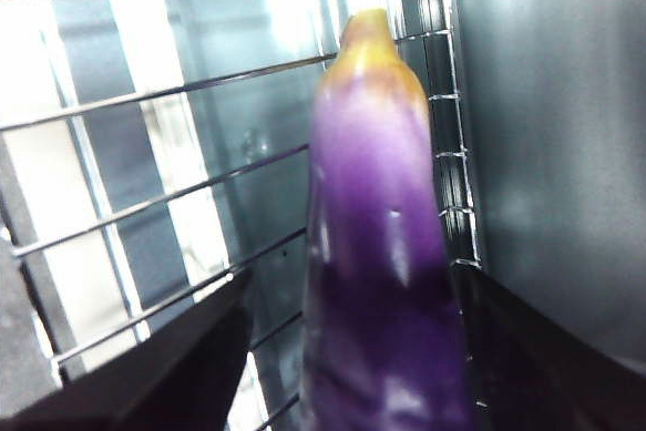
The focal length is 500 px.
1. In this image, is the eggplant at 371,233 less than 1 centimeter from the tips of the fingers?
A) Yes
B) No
B
